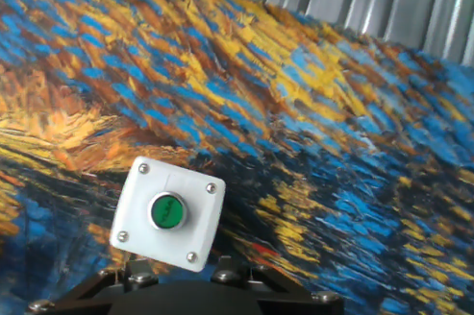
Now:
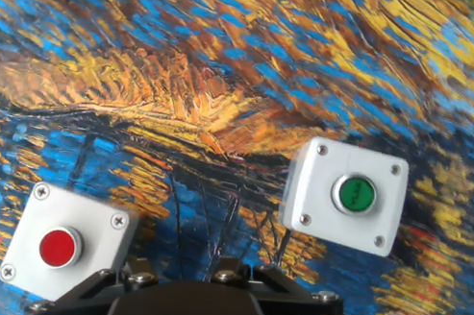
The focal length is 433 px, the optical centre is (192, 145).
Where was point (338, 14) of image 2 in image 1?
[195, 39]
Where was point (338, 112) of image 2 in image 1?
[190, 132]
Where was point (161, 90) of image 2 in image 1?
[16, 107]
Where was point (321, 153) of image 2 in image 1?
[143, 171]
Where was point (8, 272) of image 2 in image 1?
out of view
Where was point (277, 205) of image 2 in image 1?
hidden
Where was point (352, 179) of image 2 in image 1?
[164, 197]
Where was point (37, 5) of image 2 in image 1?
out of view
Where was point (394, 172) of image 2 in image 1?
[211, 190]
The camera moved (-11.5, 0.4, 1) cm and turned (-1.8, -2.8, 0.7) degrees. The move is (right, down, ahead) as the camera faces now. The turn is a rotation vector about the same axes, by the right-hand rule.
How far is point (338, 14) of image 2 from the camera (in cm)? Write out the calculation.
Match in image 1: (195, 39)
Lens distortion: small
Corrected for the turn = (195, 39) rotated by (1.8, 2.8, -0.7) degrees = (215, 24)
Disparity in x = 215 - 338 = -123 px
Pixels from centre = 215 - 192 = 23 px
Depth = (focal length * move right - pixels from centre * move ahead) / disparity = (433 * (-11.5) - 23 * 1) / (-123) = (-4979.5 - 23) / (-123) = -5002.5 / (-123) = 40.7 cm
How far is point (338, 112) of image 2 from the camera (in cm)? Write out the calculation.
Match in image 1: (190, 132)
Lens distortion: small
Corrected for the turn = (190, 132) rotated by (1.8, 2.8, -0.7) degrees = (211, 118)
Disparity in x = 211 - 338 = -127 px
Pixels from centre = 211 - 192 = 19 px
Depth = (focal length * move right - pixels from centre * move ahead) / disparity = (433 * (-11.5) - 19 * 1) / (-127) = (-4979.5 - 19) / (-127) = -4998.5 / (-127) = 39.4 cm
